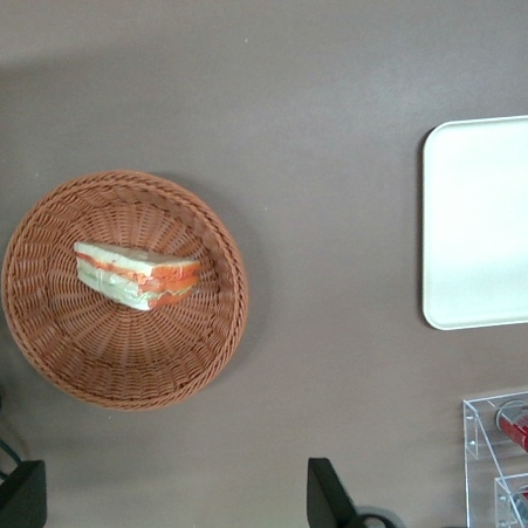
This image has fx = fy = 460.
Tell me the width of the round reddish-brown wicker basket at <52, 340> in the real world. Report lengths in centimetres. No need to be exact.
29 centimetres
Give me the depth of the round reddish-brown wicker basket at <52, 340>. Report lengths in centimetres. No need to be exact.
57 centimetres
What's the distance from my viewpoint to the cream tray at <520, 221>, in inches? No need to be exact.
23 inches
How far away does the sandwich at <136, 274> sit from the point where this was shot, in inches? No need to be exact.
19 inches
